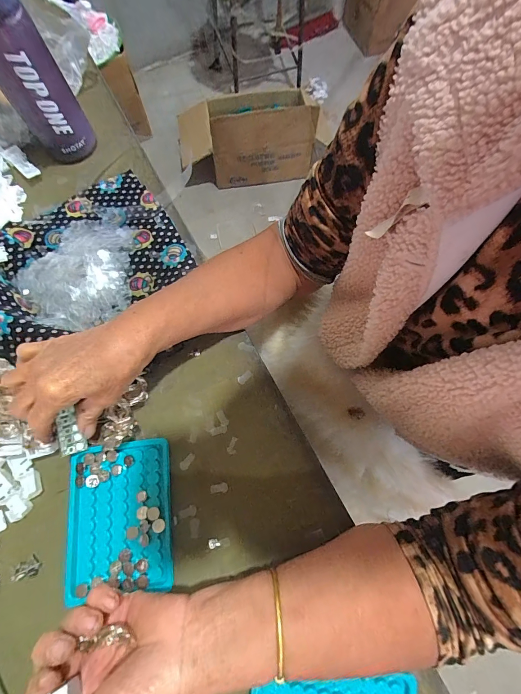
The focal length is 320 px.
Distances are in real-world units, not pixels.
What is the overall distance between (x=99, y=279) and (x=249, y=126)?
1006 millimetres

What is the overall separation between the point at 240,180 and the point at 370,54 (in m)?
1.02

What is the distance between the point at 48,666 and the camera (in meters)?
0.21

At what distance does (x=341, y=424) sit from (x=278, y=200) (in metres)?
1.14

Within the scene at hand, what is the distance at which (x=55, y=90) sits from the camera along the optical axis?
383mm

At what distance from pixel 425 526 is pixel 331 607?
0.12 metres

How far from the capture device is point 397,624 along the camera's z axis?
0.738ft

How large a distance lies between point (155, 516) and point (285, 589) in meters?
0.14

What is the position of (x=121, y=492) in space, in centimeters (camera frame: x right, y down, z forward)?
(-13.6, 14.3, 31.2)

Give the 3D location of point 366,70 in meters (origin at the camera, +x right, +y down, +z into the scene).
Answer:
(0.521, -1.357, 1.554)

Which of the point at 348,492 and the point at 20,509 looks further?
the point at 348,492

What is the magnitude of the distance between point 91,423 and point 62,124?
0.39 metres

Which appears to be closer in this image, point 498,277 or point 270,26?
point 498,277

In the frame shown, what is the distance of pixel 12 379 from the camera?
281 millimetres

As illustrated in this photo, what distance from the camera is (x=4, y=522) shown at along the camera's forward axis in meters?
0.31

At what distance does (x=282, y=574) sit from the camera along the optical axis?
0.25m

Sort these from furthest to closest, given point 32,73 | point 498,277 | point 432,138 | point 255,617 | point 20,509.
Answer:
point 32,73
point 20,509
point 255,617
point 498,277
point 432,138

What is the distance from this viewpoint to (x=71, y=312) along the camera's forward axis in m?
0.37

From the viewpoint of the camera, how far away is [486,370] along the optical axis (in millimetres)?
195

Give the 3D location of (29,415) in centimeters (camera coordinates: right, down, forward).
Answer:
(-19.8, 5.8, 27.2)

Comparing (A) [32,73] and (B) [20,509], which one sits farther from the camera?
(A) [32,73]

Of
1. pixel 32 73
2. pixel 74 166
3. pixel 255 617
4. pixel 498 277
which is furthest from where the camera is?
pixel 74 166

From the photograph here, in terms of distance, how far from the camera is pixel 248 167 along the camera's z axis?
1.22 meters
